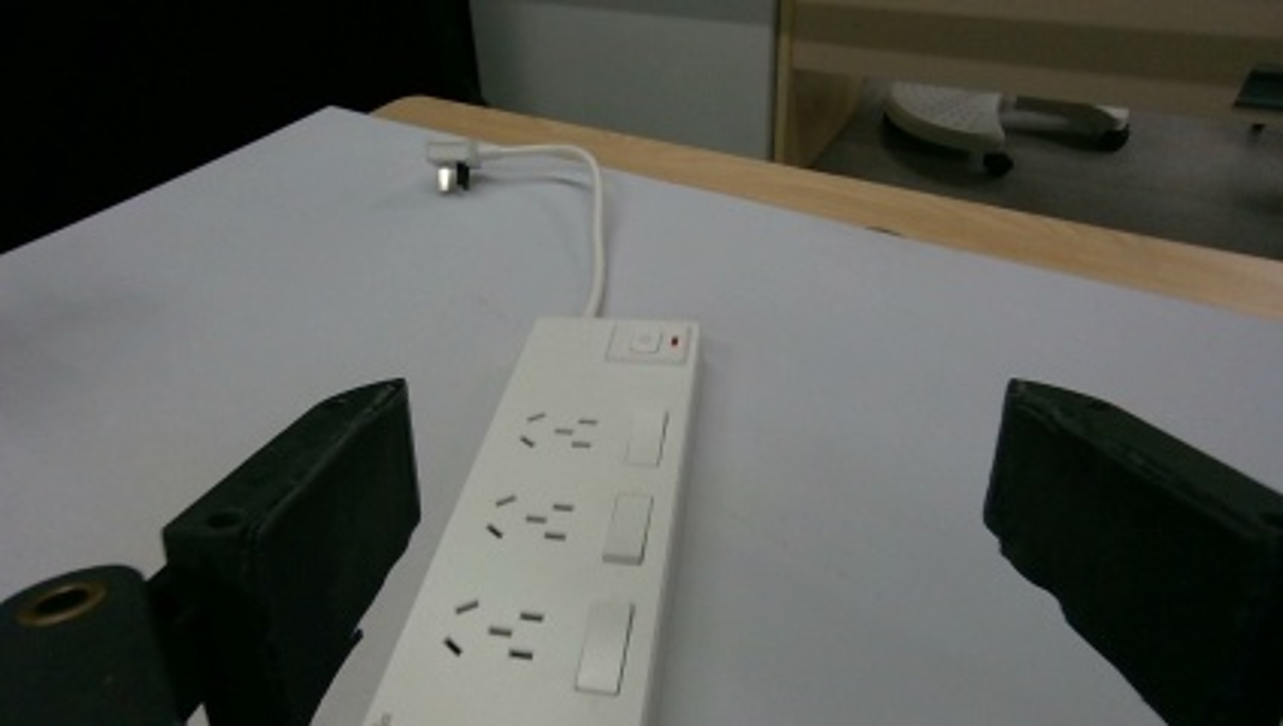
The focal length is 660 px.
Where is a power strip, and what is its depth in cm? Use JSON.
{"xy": [528, 648], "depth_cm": 21.0}
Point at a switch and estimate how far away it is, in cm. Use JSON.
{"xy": [600, 679], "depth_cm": 20.0}
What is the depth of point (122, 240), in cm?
49.1
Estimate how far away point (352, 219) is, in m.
0.484
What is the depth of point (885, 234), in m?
0.409
